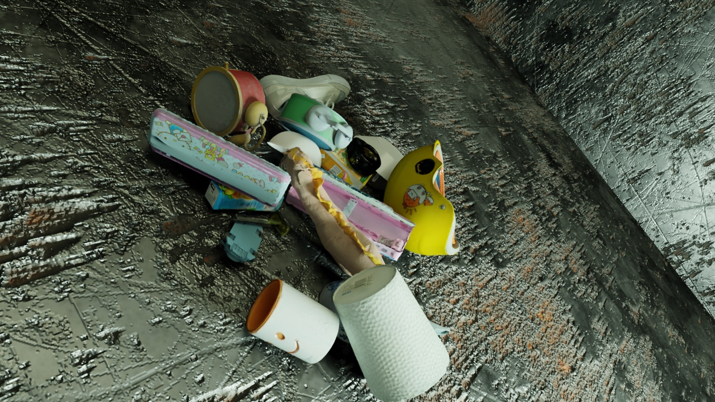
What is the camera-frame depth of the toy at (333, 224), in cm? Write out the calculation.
Edges: (285, 153), (370, 269)
Actual span across the view ≈ 23.3 cm
Span in pixels = √((370 − 285)² + (269 − 153)²) = 144 px
Focal length ≈ 510 px
Depth = focal length × actual span ÷ span in pixels = 510 × 23.3 ÷ 144 = 82.5 cm
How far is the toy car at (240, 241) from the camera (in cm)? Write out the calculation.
Edges: (242, 221), (242, 263)
Actual span across the view ≈ 6.4 cm
Span in pixels = 263 − 221 = 42 px
Depth = focal length × actual span ÷ span in pixels = 510 × 6.4 ÷ 42 = 77.7 cm
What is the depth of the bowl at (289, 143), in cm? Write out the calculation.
Edges: (267, 142), (321, 162)
Actual span across the view ≈ 10.7 cm
Span in pixels = √((321 − 267)² + (162 − 142)²) = 58 px
Depth = focal length × actual span ÷ span in pixels = 510 × 10.7 ÷ 58 = 94.1 cm
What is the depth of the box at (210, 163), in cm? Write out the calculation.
Edges: (150, 124), (285, 192)
Actual span across the view ≈ 22.9 cm
Span in pixels = √((285 − 150)² + (192 − 124)²) = 151 px
Depth = focal length × actual span ÷ span in pixels = 510 × 22.9 ÷ 151 = 77.3 cm
